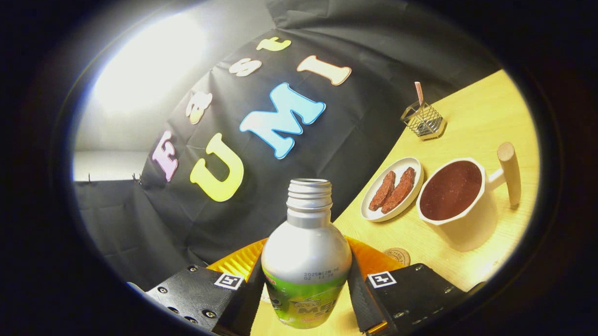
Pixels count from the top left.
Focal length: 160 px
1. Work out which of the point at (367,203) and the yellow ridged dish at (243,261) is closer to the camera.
The yellow ridged dish at (243,261), it seems.
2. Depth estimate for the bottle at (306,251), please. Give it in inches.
It's about 3.3 inches away.
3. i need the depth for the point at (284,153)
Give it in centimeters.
The camera is 67.9 centimeters from the point at (284,153).
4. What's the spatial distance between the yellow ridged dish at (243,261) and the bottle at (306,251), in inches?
The distance is about 1.9 inches.
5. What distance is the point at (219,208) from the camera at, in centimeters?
That's 70.1 centimeters.
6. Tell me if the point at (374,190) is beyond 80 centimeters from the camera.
No
